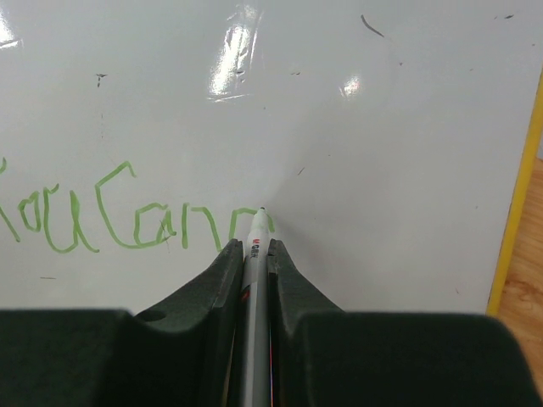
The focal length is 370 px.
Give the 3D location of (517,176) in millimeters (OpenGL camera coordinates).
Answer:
(117, 13, -173)

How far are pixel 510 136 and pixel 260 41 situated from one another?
0.123 metres

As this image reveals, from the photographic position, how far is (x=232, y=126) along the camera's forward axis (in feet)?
0.606

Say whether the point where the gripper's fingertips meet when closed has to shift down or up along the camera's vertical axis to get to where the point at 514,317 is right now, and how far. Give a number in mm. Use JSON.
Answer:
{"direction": "down", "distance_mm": 76}

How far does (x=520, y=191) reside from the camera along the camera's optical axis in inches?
6.94

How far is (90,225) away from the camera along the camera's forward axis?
0.713ft

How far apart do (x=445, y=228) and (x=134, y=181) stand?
16.9 centimetres

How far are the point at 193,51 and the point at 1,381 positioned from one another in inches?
6.55

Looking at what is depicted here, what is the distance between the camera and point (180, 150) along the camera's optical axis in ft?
0.637

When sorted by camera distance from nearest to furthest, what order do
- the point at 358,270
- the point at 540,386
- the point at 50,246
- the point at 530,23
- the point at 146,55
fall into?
the point at 530,23 → the point at 146,55 → the point at 358,270 → the point at 50,246 → the point at 540,386

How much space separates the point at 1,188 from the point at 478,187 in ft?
0.862

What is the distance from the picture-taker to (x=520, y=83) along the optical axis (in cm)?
15.6

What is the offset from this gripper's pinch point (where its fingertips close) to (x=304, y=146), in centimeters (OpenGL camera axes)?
(2.2, 4.7, -3.3)

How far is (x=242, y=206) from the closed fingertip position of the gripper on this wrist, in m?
0.056

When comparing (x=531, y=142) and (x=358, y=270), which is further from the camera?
(x=358, y=270)

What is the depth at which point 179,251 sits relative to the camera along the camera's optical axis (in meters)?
0.218

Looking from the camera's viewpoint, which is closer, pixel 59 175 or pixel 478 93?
pixel 478 93

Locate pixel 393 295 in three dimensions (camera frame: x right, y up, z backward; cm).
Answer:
(6.9, -5.2, -20.6)

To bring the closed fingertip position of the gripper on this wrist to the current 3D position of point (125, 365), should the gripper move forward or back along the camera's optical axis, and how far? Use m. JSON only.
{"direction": "back", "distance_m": 0.108}

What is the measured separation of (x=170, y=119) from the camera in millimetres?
187

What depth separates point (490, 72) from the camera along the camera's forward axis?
0.516 ft

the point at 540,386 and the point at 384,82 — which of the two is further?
the point at 540,386

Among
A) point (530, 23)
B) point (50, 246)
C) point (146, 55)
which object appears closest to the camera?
point (530, 23)

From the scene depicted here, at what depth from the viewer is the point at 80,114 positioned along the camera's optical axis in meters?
0.191

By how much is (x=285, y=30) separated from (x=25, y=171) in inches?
6.52

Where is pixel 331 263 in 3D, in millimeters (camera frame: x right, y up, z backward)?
(33, -33, -203)

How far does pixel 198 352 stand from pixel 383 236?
150 millimetres
